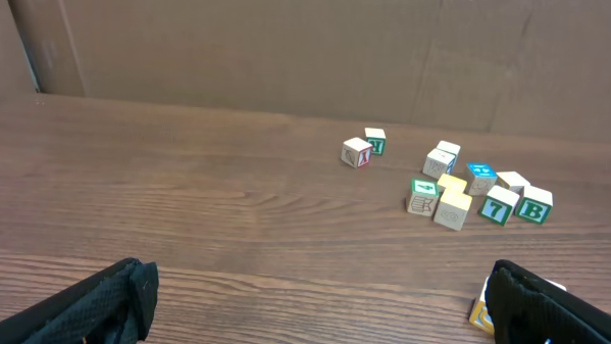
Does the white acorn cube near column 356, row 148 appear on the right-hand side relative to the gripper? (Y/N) Y.
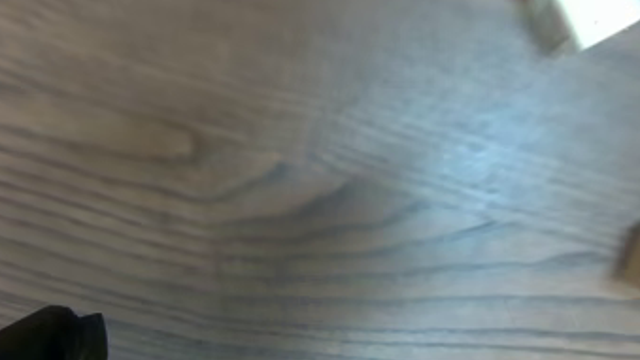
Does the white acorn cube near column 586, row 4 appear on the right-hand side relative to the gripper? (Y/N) Y.
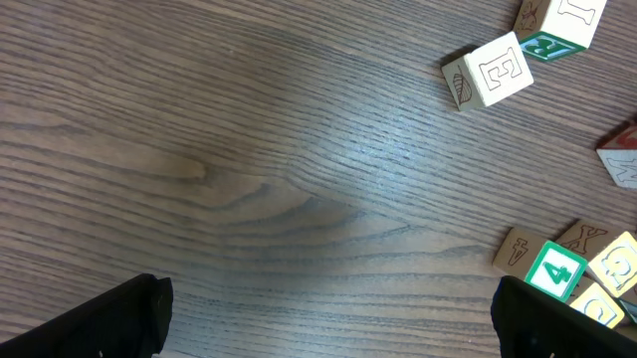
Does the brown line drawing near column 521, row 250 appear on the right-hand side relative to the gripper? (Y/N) Y.
